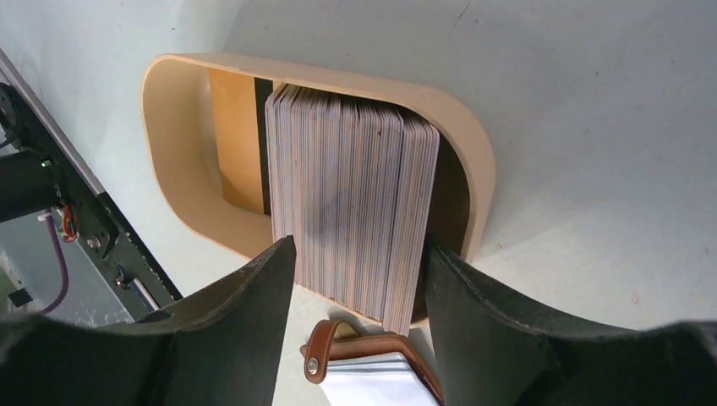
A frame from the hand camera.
Operator: depth of the tan oval tray at (473, 144)
(Unit: cm)
Robot: about 13.0 cm
Operator: Please compute the straight-line distance between the tan oval tray at (473, 144) and the credit cards at (351, 187). (Unit: cm)
Robot: about 4.7 cm
Operator: Report the depth value at pixel (278, 121). (Unit: cm)
Robot: about 14.3 cm
Operator: Guess how far the credit cards at (351, 187) is from the lens. (Unit: cm)
Robot: about 13.6 cm
Operator: Please give distance of pixel (430, 41) from pixel (278, 121). (Unit: cm)
Robot: about 7.1 cm
Operator: How far is pixel (628, 292) away from pixel (213, 178) in cm?
Robot: about 23.4 cm
Operator: What is the depth value of pixel (683, 46) in cm?
Robot: about 11.3 cm
Operator: Roughly how far is pixel (360, 125) from pixel (683, 46) in the actual scene in cm?
Robot: about 10.4 cm
